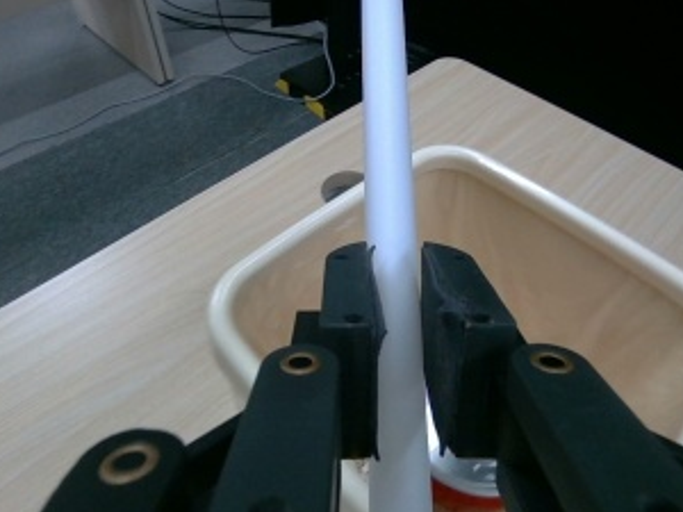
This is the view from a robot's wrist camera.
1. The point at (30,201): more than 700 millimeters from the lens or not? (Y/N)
Y.
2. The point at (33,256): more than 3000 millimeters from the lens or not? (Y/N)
N.
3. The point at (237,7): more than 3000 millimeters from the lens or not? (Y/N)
N.
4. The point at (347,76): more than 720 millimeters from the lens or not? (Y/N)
Y.
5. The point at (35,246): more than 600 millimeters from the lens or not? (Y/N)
Y.
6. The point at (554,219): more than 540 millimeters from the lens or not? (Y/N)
N.
